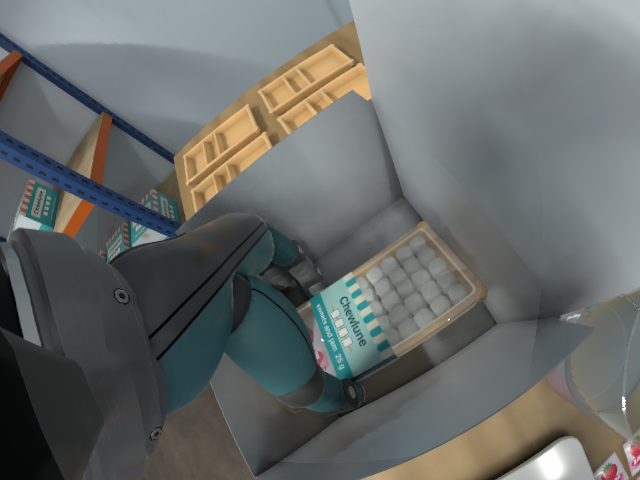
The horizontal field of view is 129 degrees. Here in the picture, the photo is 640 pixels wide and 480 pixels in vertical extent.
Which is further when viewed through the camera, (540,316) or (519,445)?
(519,445)

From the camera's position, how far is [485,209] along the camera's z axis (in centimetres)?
10.5

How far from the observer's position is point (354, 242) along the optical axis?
0.27m

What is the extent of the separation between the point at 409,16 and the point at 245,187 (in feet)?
0.40

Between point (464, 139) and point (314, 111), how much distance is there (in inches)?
10.58

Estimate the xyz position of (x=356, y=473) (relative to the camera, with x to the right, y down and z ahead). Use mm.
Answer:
(11, 70, 65)

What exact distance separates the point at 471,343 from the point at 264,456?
173mm

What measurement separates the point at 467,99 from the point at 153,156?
120.8 cm

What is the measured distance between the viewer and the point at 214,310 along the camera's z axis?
0.225 ft

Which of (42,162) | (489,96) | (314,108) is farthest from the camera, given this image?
(42,162)

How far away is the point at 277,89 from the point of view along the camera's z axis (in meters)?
0.39

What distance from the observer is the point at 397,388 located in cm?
21.2

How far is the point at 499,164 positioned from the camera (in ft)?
0.26

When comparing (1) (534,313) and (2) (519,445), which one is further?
(2) (519,445)

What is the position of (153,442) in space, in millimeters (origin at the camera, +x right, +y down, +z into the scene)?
(-36, 44, 43)

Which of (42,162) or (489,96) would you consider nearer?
(489,96)

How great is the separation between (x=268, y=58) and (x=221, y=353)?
1.11 metres

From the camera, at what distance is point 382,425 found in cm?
11.3

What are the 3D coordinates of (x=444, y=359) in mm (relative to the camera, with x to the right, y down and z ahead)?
(103, 98, 204)

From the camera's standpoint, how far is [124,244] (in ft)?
2.87

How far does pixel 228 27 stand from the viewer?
2.415 ft

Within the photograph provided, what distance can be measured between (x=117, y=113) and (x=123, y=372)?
1112 millimetres

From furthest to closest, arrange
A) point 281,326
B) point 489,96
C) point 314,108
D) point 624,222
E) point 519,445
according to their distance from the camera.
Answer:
point 314,108 > point 519,445 > point 281,326 > point 489,96 > point 624,222
